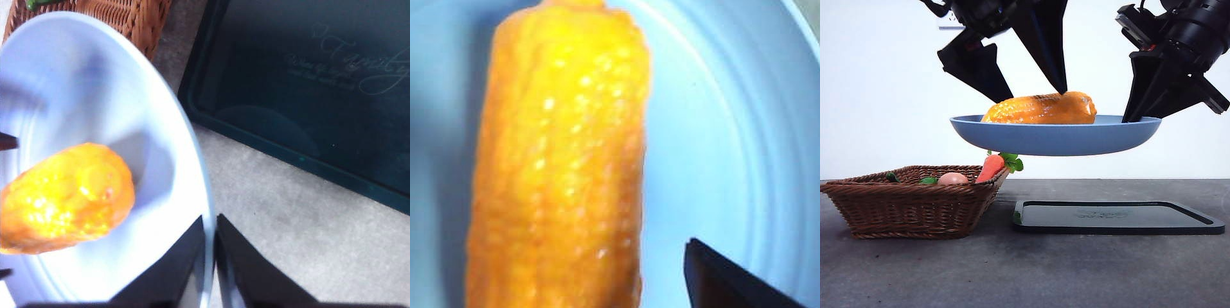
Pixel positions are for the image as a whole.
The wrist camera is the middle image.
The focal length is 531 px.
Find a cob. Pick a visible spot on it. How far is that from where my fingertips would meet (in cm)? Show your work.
Where the fingertips would meet: pixel (549, 256), depth ≈ 12.3 cm
Cob: pixel (554, 223), depth ≈ 15.2 cm
Ahead = object depth - fingertip depth = 15.2 - 12.3 = 2.9 cm
Right of the fingertips ≈ 0.2 cm
Down from the fingertips ≈ -0.2 cm
Straight-line distance = √(ahead² + right² + down²) = √(2.9² + 0.2² + (-0.2)²) = 2.9 cm
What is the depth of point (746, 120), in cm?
20.5
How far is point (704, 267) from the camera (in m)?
0.107
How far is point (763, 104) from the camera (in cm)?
20.0
